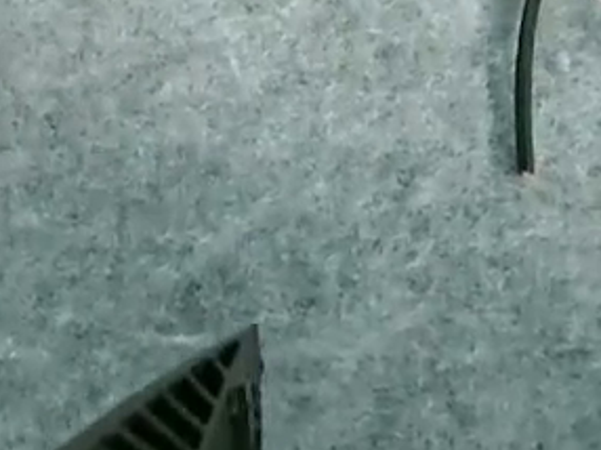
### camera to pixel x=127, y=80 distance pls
20 cm

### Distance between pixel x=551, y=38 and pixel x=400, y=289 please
6 cm

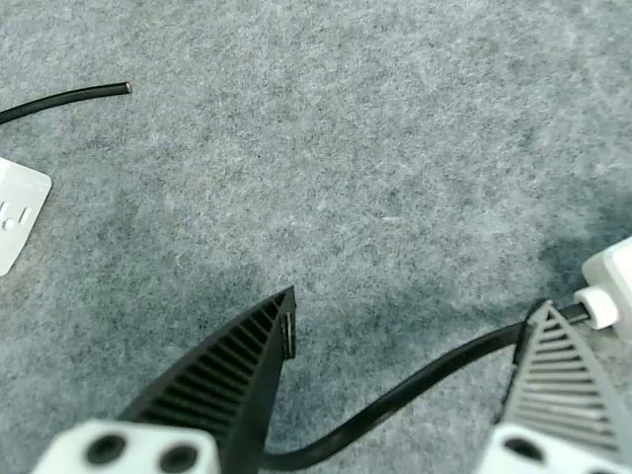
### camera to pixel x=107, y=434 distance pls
7 cm

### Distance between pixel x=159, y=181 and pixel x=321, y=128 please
7 cm

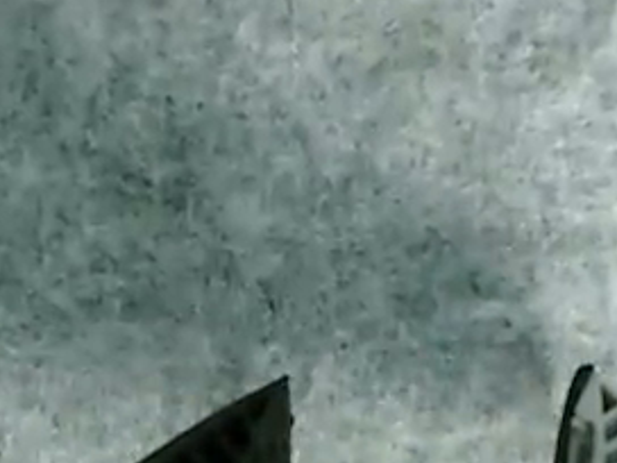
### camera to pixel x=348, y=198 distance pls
12 cm

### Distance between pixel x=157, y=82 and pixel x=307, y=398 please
4 cm

